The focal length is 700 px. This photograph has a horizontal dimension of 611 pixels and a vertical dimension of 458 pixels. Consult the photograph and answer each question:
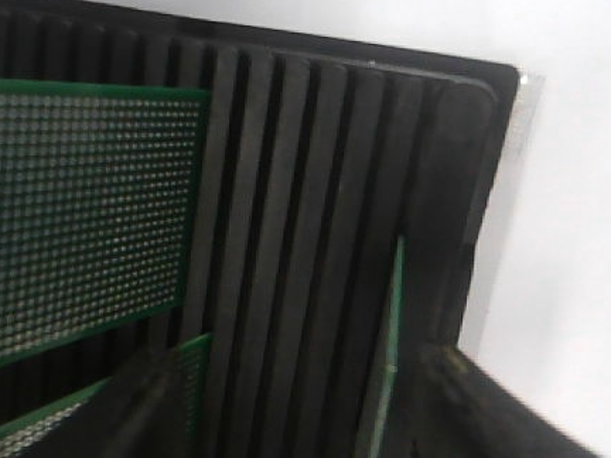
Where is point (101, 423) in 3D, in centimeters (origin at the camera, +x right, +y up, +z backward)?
(-2.5, -2.4, -8.5)

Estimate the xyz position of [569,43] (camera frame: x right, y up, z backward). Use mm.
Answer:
(72, 51, -193)

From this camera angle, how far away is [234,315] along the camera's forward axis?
0.19 meters

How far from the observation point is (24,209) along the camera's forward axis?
0.14 m

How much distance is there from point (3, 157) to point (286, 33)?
99mm

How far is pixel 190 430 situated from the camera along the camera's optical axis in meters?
0.20

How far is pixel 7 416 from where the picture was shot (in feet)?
0.68

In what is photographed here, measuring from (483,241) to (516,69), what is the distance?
0.05 meters

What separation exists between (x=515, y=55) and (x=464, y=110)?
40 millimetres

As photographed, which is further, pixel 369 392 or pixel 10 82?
pixel 369 392

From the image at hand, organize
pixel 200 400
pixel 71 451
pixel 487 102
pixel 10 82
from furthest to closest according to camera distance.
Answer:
pixel 200 400 → pixel 487 102 → pixel 10 82 → pixel 71 451

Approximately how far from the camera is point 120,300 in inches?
6.74

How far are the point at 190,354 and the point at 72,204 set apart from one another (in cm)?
5.5

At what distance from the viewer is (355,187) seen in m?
0.18

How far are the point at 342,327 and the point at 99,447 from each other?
0.368ft

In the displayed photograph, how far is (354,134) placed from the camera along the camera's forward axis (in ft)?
0.57

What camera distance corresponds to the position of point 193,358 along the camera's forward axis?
18.7 cm

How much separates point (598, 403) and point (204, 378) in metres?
0.11

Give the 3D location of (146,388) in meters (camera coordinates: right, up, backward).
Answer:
(-0.022, -0.022, -0.095)

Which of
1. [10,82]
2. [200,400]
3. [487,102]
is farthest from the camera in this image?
[200,400]

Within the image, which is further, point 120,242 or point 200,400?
point 200,400

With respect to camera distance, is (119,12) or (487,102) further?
(119,12)

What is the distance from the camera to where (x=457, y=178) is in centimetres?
17.2
